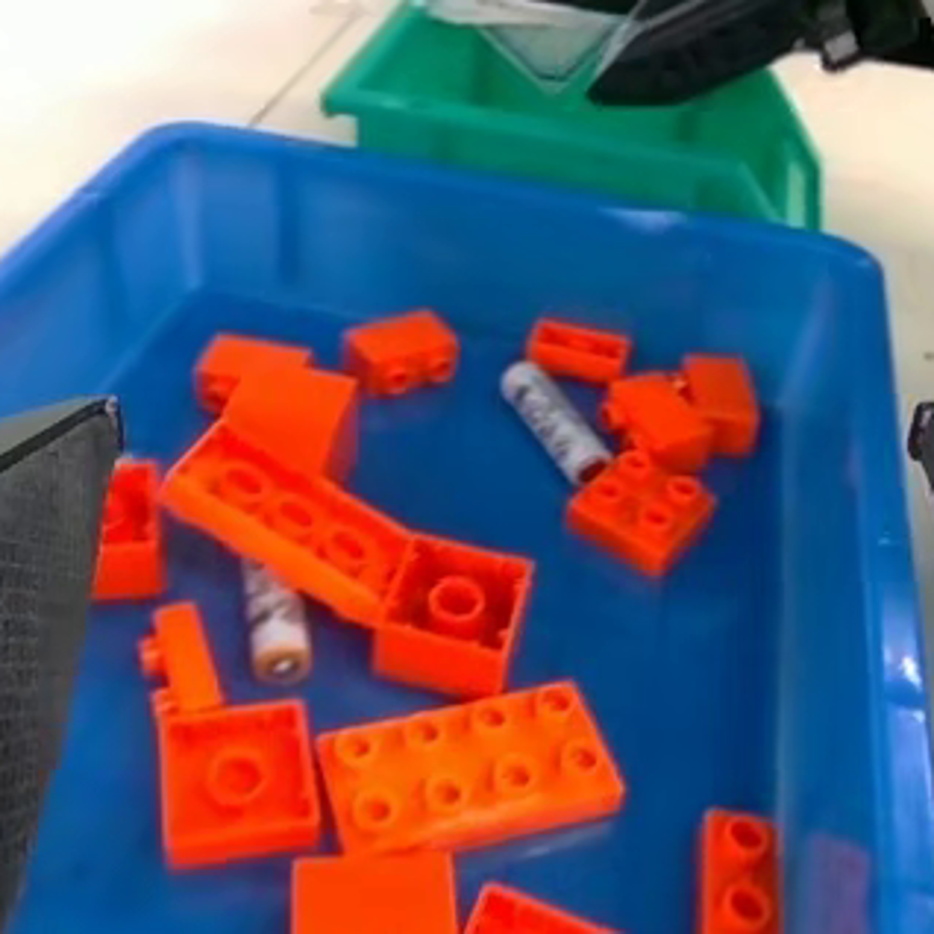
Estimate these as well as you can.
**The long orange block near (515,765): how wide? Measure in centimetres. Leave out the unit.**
2.8

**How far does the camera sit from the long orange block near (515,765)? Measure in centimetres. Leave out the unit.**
22.9

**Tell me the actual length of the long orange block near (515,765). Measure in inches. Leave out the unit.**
2.2

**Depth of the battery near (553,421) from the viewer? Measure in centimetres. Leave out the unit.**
32.4

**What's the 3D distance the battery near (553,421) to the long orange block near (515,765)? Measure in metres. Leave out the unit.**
0.116

